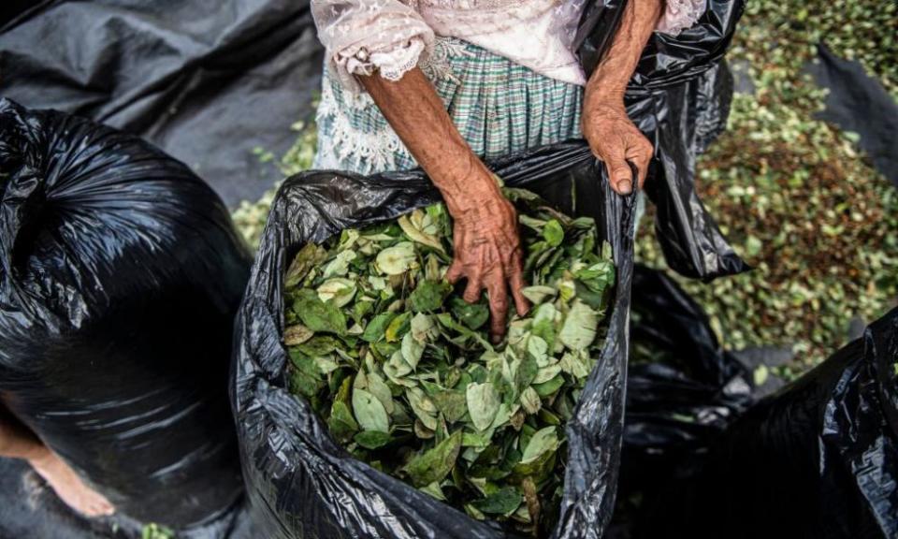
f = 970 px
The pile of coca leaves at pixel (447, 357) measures 0.43 metres across.
